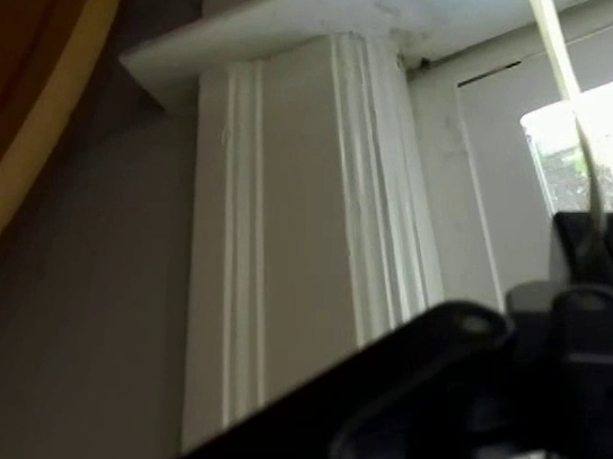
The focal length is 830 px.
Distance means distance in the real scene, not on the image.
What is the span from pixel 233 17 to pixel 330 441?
377 millimetres

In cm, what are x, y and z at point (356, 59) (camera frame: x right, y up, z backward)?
(2.7, 9.2, -44.2)

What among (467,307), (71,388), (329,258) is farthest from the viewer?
(71,388)

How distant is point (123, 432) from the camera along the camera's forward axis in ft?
1.302

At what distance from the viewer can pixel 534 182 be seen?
41.2cm

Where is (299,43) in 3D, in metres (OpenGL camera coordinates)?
(-0.003, 0.103, -0.456)

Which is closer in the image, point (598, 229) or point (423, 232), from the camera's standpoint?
point (598, 229)

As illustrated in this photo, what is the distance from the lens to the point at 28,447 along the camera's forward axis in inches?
16.53

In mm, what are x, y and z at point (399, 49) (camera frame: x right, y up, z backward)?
(52, 102, -460)

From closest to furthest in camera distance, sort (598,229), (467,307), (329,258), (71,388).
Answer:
(467,307)
(598,229)
(329,258)
(71,388)

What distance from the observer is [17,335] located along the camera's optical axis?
1.511ft

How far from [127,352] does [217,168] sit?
0.098 m

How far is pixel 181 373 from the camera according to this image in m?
0.396

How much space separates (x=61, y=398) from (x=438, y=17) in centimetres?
27.2

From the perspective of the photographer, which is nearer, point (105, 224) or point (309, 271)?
point (309, 271)

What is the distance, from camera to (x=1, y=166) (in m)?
0.380

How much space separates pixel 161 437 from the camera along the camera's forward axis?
385mm

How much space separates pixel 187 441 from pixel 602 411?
0.911 feet

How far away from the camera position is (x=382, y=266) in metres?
0.367

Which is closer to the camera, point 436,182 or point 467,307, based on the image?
point 467,307

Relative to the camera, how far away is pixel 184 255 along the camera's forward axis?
1.420 feet

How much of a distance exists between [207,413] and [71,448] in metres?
0.090

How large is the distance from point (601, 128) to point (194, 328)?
0.225 m
